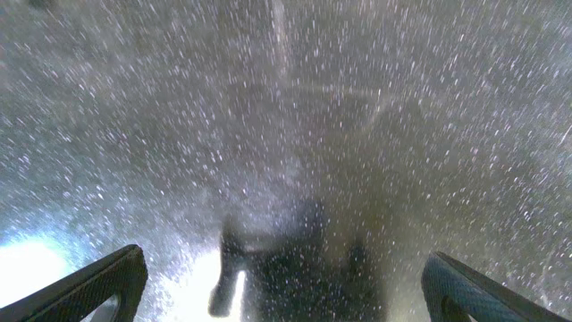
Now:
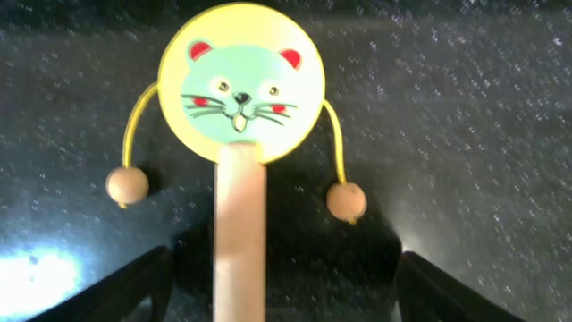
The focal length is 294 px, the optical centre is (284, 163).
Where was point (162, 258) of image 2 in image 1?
on the gripper
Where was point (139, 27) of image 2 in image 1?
out of view
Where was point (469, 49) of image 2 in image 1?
out of view
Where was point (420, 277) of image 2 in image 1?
on the gripper
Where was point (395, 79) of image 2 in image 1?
out of view
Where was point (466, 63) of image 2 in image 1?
out of view
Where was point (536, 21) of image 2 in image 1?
out of view
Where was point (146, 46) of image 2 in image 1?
out of view
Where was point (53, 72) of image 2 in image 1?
out of view
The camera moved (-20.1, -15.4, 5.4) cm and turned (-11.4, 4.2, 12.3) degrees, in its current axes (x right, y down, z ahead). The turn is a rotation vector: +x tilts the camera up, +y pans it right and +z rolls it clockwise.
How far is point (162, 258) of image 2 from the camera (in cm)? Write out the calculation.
In image 1: it moves with the camera, so can't triangulate
Depth by eye ~ 8.7 cm
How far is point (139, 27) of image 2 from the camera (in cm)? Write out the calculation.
In image 1: out of view, so can't triangulate
Depth by eye ~ 10.0 cm
